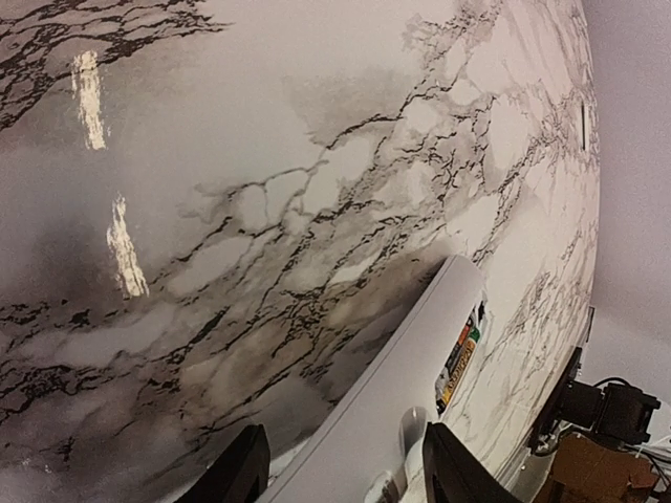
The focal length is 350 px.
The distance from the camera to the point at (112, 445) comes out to 0.070 m.
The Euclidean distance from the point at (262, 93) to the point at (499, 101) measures 0.145 m.
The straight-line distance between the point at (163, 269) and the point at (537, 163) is 0.243 m.
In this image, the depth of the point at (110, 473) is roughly 0.069 m.
